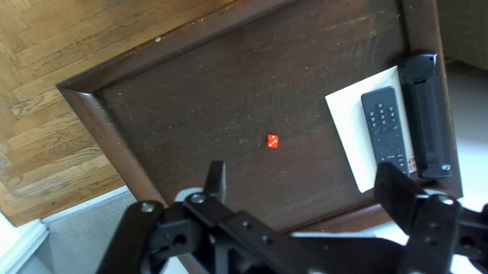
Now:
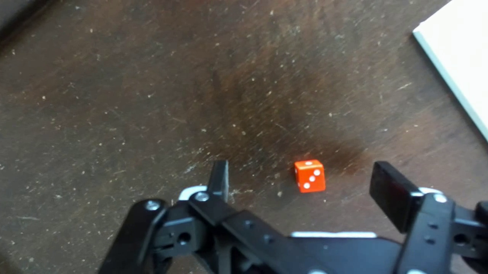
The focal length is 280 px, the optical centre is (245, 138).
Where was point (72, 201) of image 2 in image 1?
[175, 130]
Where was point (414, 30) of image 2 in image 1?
[325, 96]
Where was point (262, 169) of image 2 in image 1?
[254, 134]
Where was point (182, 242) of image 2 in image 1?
on the gripper
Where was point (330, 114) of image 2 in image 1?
[286, 119]
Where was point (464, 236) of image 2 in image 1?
on the gripper
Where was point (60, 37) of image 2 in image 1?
[187, 66]
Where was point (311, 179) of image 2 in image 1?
[272, 142]
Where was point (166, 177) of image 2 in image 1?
[216, 129]
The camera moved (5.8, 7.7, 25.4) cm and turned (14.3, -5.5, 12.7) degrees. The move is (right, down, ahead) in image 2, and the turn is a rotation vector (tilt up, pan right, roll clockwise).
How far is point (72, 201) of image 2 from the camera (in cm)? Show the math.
In image 1: (175, 130)
Lens distortion: small
With the camera's turn undone = (175, 130) rotated by (-14.3, 5.5, -12.7) degrees = (209, 213)
Disparity in x = 209 - 72 = 137 px
Pixels from centre = 209 - 245 = -36 px
Depth = (focal length * move right - pixels from centre * move ahead) / disparity = (280 * 5.8 - (-36) * 25.4) / 137 = (1624 - (-914.4)) / 137 = 2538.4 / 137 = 18.5 cm
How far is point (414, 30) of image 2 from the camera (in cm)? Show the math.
In image 1: (325, 96)
Lens distortion: small
With the camera's turn undone = (325, 96) rotated by (-14.3, 5.5, -12.7) degrees = (350, 146)
Disparity in y = 146 - 30 = 116 px
Pixels from centre = 146 - 138 = 8 px
Depth = (focal length * move down - pixels from centre * move ahead) / disparity = (280 * 7.7 - 8 * 25.4) / 116 = (2156 - 203.2) / 116 = 1952.8 / 116 = 16.8 cm
